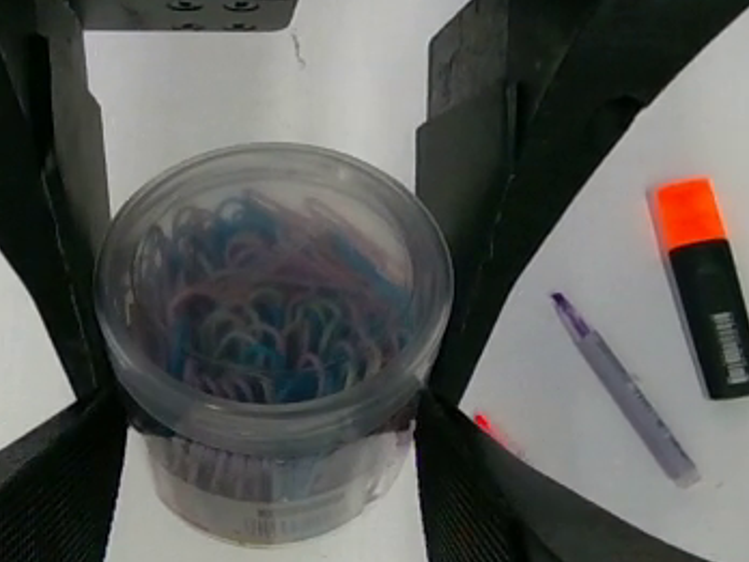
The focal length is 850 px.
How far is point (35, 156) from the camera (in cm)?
11.1
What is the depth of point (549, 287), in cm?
41.5
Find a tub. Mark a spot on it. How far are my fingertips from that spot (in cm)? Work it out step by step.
Where the fingertips would meet: pixel (264, 409), depth ~ 14.9 cm
Tub: pixel (270, 336), depth ~ 13.6 cm
Ahead = object depth - fingertip depth = 13.6 - 14.9 = -1.3 cm
Right of the fingertips ~ 0.1 cm
Down from the fingertips ~ -1.3 cm
Total distance = sqrt(ahead**2 + right**2 + down**2) = sqrt((-1.3)**2 + 0.1**2 + (-1.3)**2) = 1.8 cm
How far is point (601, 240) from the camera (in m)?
0.42
